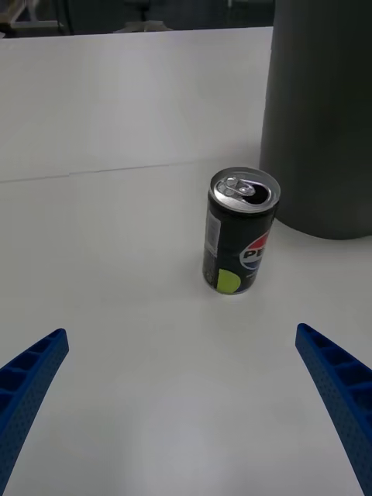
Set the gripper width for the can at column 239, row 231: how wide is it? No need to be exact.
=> I'd say 5 centimetres.
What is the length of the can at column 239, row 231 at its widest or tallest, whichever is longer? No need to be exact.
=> around 11 centimetres
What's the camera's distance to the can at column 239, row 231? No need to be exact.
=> About 22 centimetres.
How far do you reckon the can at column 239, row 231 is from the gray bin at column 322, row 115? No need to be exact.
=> About 12 centimetres, straight-line.
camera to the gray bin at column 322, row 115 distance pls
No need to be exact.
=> About 25 centimetres.
